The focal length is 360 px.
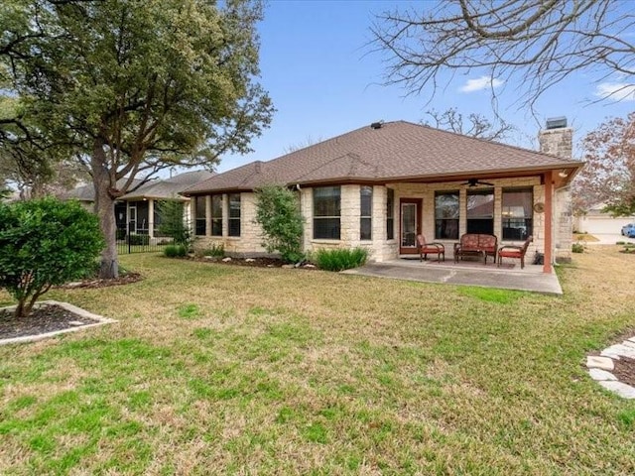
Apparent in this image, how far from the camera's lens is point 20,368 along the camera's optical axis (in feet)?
12.2

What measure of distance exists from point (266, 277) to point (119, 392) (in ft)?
20.8

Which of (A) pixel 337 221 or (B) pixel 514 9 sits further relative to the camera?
(A) pixel 337 221

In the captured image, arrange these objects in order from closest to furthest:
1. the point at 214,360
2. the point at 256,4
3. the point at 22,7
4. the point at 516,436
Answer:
the point at 516,436
the point at 214,360
the point at 22,7
the point at 256,4

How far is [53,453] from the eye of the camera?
94.3 inches

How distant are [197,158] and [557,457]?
1229 centimetres

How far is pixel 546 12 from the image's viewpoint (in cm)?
276

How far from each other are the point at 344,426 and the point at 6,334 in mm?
4876

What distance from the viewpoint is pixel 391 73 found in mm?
3387

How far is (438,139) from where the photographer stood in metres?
13.0

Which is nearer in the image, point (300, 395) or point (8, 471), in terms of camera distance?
point (8, 471)

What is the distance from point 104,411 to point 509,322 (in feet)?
17.2

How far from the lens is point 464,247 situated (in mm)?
11211

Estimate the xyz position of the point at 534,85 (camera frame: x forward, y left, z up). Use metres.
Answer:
(3.32, -2.00, 1.41)

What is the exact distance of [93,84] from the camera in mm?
7984

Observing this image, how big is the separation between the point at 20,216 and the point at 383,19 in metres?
5.44

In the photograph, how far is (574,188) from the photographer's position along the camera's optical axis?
23422 millimetres

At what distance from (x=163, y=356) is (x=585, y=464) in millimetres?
3898

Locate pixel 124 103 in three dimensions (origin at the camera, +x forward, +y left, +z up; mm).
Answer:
(8633, 4635, 3229)

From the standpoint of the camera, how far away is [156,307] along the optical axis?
6.32 metres

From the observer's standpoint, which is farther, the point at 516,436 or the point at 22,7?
the point at 22,7

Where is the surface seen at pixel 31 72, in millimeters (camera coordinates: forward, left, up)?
(8891, 7081, 4087)

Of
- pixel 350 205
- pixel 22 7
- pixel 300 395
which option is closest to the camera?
pixel 300 395
